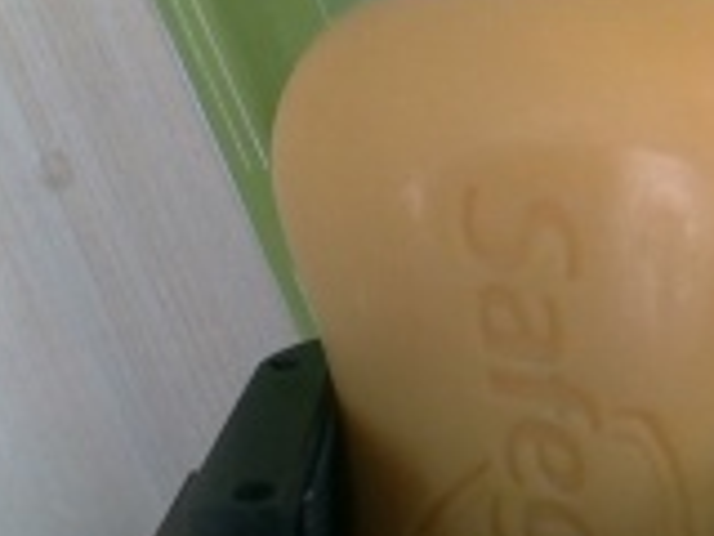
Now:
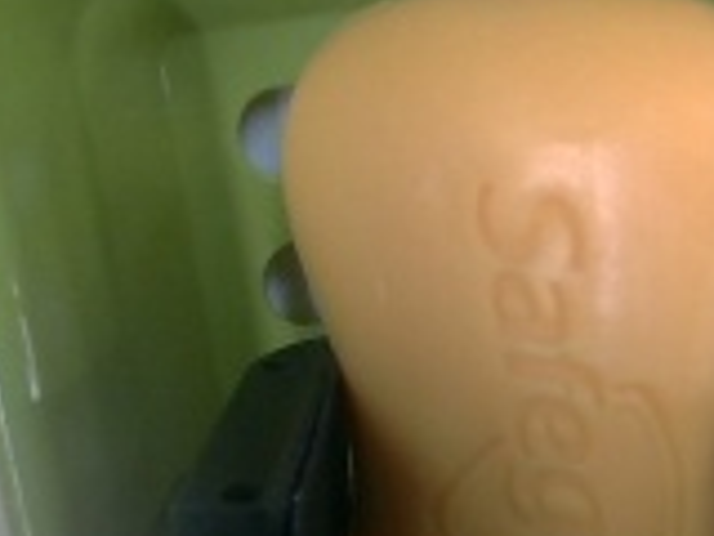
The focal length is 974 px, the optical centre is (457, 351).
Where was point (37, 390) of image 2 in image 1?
[217, 37]
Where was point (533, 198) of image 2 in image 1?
moved
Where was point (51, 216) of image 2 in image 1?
out of view
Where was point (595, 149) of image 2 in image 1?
moved
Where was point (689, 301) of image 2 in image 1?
moved
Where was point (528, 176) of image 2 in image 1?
moved
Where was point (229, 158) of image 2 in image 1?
out of view
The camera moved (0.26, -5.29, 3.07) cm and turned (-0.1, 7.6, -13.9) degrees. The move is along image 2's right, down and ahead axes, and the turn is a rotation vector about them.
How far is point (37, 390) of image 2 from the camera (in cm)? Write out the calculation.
Match in image 1: (217, 37)
Lens distortion: small
With the camera's turn undone = (217, 37) rotated by (0.1, -7.6, 13.9) degrees = (163, -43)
Shift in y = -43 - 390 = -433 px
Pixels from centre = -43 - 351 = -394 px
Depth = (focal length * move down - pixels from centre * move ahead) / shift = (974 * (-5.29) - (-394) * 3.07) / (-433) = (-5152.46 - (-1209.58)) / (-433) = -3942.88 / (-433) = 9.1 cm
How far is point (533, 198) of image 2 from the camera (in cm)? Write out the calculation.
Match in image 1: it moved, so can't triangulate
Estimated depth ≈ 6.9 cm
